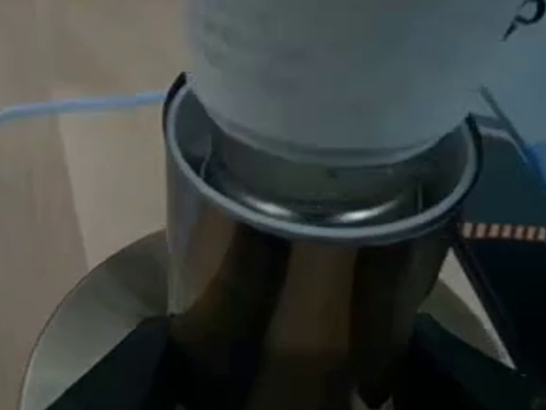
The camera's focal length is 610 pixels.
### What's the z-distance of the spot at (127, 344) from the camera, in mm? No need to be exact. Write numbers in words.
eighty-eight millimetres

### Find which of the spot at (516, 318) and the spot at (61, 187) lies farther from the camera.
the spot at (516, 318)

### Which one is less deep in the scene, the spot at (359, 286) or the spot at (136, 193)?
the spot at (359, 286)

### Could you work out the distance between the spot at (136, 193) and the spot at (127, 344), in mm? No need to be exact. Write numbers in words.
two hundred twenty millimetres

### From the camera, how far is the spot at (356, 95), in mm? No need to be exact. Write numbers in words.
sixty-four millimetres

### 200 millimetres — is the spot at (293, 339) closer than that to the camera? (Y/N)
Y

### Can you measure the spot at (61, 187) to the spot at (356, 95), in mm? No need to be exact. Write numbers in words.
two hundred forty millimetres

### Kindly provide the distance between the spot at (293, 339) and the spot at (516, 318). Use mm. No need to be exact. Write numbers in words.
three hundred sixty millimetres

